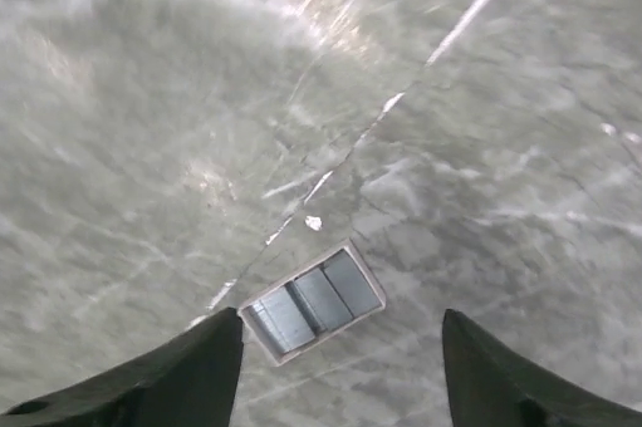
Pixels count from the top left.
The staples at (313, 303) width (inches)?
Roughly 1.3 in.
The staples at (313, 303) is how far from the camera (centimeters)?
Roughly 20.6 cm.
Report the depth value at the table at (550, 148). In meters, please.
Roughly 0.194 m.
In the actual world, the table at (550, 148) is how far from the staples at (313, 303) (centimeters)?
Roughly 11.4 cm.
